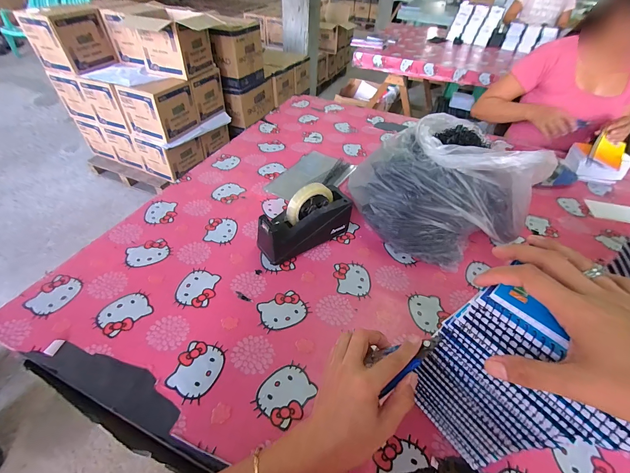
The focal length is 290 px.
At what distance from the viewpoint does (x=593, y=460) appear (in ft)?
1.33

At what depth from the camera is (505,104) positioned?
105.7 centimetres

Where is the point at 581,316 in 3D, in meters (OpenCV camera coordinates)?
(0.183, 0.055, 0.200)

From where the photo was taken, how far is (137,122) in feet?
6.74

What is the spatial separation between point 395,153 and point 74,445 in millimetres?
1589

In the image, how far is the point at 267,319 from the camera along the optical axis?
525 mm

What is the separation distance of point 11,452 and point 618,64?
98.30 inches

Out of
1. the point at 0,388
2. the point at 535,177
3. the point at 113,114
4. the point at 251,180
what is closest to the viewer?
the point at 535,177

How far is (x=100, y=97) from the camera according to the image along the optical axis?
212.6cm

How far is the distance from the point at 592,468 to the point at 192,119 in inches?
97.45

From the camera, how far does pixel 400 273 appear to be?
0.62 metres

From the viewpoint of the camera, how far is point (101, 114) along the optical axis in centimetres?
222.0

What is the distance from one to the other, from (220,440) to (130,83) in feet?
7.25

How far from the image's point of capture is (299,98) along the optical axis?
4.350 ft

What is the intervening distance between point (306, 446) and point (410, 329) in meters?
0.30

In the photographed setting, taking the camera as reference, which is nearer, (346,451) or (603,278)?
(603,278)

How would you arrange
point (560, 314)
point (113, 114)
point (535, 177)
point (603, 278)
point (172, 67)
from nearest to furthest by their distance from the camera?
point (560, 314) → point (603, 278) → point (535, 177) → point (172, 67) → point (113, 114)

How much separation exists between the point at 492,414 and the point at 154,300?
0.55m

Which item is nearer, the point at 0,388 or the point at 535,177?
the point at 535,177

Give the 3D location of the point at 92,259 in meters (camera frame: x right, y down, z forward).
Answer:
(-0.457, 0.047, 0.598)

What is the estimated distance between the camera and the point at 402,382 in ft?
1.00

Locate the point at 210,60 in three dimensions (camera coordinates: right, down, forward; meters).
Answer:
(-0.782, -1.316, 2.178)

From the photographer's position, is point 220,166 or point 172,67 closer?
point 220,166
